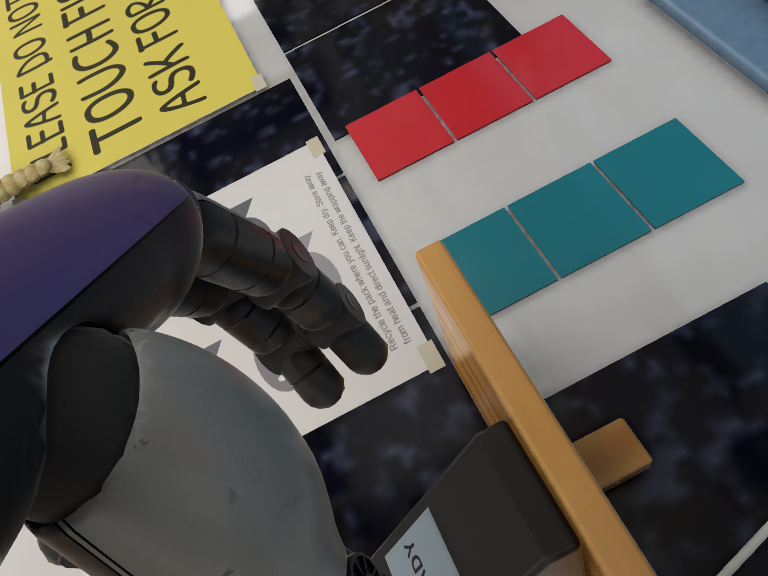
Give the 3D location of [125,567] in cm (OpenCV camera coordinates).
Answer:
(-5.0, 5.5, 12.2)

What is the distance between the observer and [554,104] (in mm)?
690

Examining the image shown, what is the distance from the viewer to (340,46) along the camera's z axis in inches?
32.33

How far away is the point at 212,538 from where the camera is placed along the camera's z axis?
4.90 inches

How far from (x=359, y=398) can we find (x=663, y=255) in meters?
0.308

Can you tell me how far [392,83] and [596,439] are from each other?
487mm

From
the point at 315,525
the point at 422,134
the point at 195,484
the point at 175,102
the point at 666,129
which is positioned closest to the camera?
the point at 195,484

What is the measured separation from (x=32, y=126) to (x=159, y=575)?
940 millimetres

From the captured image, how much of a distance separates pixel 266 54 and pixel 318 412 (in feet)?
1.731

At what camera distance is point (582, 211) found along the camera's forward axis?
0.611 metres

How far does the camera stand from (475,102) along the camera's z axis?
2.346ft

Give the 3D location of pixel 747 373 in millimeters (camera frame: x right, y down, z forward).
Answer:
(293, 69, 502)

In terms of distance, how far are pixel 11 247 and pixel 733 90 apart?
70.5cm

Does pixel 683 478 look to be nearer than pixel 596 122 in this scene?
Yes

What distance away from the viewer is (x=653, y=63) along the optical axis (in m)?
0.686

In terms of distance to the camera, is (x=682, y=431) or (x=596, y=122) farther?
(x=596, y=122)

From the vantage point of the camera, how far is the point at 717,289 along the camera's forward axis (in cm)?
54.5

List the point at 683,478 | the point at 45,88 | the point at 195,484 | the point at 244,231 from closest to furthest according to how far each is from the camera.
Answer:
1. the point at 195,484
2. the point at 244,231
3. the point at 683,478
4. the point at 45,88

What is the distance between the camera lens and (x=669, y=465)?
1.584 feet

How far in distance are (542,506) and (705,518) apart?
21.3 centimetres

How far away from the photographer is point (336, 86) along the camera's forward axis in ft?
2.575

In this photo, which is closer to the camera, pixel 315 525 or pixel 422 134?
pixel 315 525

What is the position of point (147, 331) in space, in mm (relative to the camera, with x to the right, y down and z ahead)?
(-51, 9, 135)
